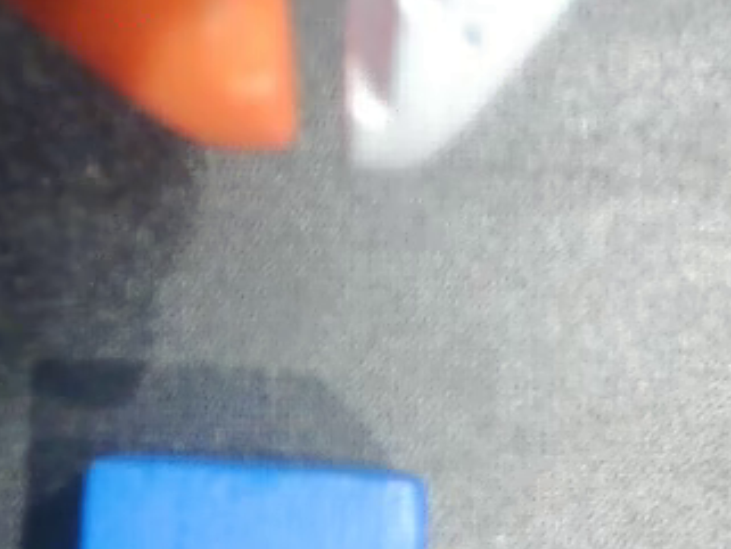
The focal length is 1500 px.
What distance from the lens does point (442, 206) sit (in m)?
0.163

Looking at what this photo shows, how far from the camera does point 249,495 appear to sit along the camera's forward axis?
12.7cm

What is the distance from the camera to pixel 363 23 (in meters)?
0.166

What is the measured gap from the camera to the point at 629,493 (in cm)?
15.9

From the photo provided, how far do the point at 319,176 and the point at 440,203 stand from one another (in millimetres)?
13

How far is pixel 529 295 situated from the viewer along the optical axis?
0.531 ft

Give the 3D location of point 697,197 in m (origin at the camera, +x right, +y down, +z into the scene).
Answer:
(0.037, -0.009, 0.166)

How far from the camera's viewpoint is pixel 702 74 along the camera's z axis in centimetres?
16.9

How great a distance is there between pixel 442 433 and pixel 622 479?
0.020 metres

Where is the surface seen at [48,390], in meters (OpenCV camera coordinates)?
(-0.033, 0.012, 0.155)

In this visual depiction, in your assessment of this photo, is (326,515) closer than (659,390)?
Yes

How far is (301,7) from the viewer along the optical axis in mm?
166

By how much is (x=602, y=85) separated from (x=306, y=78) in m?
0.033

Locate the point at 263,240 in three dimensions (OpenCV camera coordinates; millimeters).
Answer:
(-11, -4, 160)

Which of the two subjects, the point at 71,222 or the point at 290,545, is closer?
the point at 290,545

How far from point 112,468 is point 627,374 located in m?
0.061

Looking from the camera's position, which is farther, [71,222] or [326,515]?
[71,222]

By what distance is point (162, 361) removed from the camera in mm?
157

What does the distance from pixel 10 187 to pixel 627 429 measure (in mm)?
71

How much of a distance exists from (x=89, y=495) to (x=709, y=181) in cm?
7.9

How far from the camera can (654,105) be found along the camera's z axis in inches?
6.59
